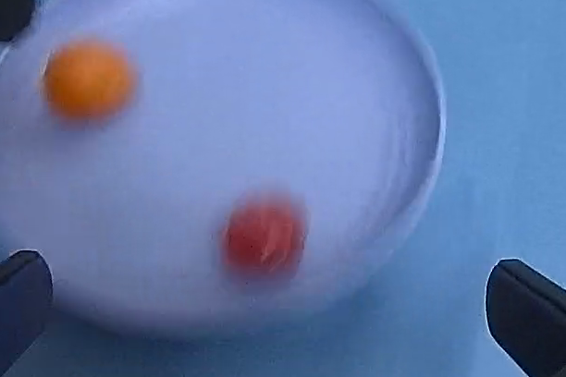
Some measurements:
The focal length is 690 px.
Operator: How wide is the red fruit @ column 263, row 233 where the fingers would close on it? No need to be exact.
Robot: 3 cm.
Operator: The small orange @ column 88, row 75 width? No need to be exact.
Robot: 4 cm.
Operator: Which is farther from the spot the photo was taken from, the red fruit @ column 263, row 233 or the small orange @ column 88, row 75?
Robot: The small orange.
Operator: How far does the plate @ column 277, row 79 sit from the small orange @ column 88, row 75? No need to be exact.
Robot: 8 cm.
